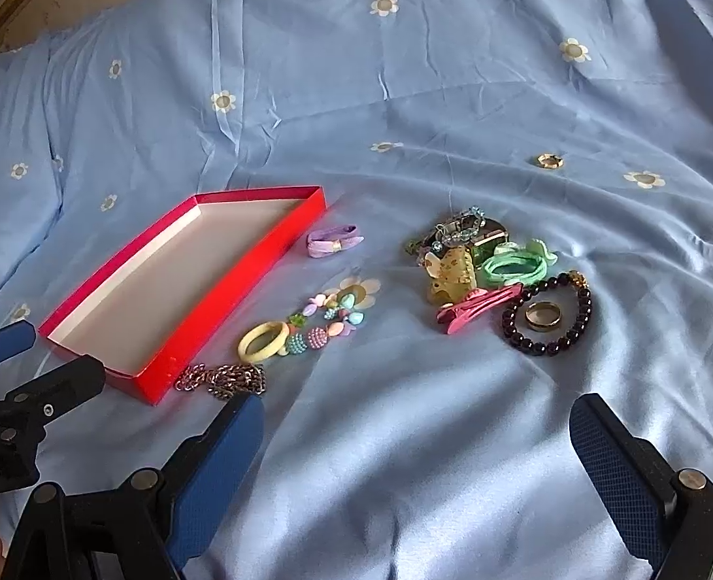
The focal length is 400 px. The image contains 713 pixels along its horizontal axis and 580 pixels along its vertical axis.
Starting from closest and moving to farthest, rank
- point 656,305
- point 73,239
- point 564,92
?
point 656,305
point 564,92
point 73,239

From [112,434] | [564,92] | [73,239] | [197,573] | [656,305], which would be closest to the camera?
[197,573]

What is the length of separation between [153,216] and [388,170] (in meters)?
0.396

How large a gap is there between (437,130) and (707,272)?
1.308ft

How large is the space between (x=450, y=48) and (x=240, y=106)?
0.366 meters

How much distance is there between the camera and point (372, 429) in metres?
0.183

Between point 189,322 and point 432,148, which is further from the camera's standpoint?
point 432,148

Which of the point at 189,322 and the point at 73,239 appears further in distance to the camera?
the point at 73,239

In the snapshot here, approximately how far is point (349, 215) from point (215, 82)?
45.4cm

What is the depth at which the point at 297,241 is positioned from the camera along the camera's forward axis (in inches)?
15.27

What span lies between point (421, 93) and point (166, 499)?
61.5 cm

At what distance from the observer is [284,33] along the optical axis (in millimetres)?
604

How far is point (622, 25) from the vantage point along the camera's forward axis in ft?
1.438

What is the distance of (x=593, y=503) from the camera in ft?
0.418

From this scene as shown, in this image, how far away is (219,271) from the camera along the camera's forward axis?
1.244 feet

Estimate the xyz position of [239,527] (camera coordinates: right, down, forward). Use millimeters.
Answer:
(-57, 106, 155)

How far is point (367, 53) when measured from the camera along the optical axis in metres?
0.585

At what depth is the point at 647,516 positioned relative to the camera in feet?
0.182

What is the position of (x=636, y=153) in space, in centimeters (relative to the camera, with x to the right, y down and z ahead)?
(33.5, -16.8, 38.2)

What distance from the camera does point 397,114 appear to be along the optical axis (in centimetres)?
56.2

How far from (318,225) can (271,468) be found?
27.7cm

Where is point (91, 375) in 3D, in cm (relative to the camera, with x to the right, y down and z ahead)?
(-12.2, 3.8, 15.1)

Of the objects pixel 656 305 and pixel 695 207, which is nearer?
pixel 656 305
